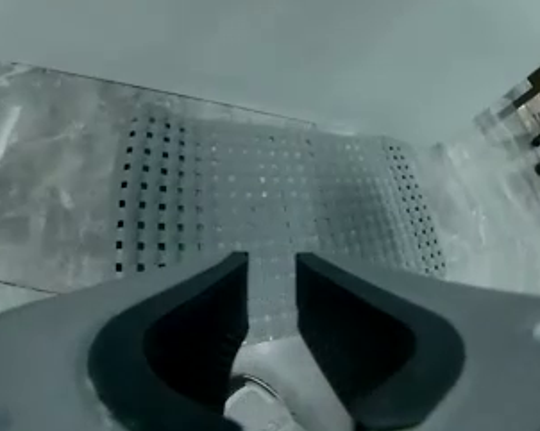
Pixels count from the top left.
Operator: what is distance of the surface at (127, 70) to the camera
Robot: 381 mm
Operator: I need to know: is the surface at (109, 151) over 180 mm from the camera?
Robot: Yes
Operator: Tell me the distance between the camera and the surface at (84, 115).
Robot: 369 mm
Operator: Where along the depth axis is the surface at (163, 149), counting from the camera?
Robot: 408 mm
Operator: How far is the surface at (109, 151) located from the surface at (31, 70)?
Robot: 228 mm
